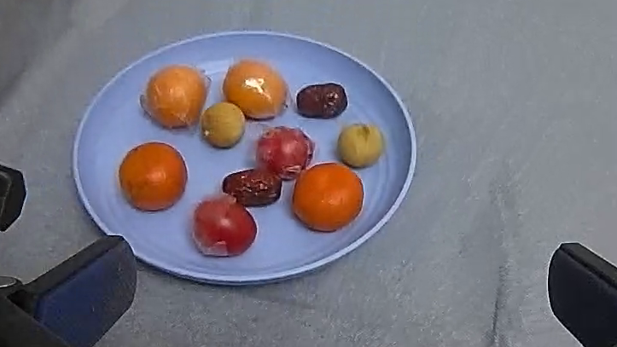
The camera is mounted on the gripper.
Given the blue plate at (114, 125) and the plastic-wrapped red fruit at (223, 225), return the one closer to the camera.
plastic-wrapped red fruit

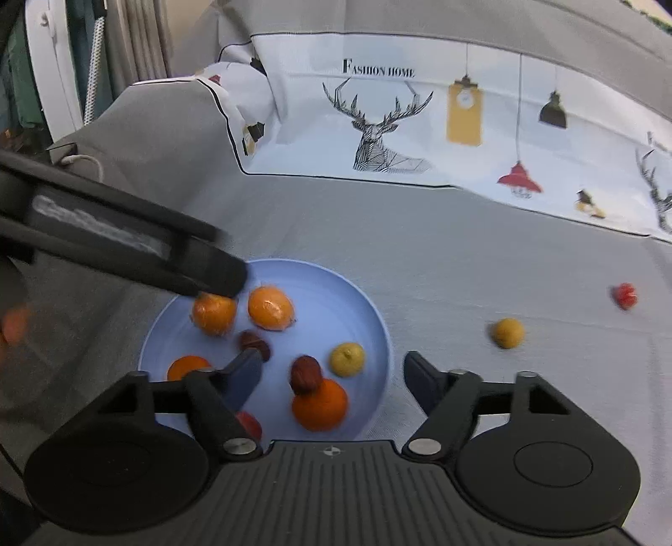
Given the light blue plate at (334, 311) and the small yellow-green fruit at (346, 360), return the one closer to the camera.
small yellow-green fruit

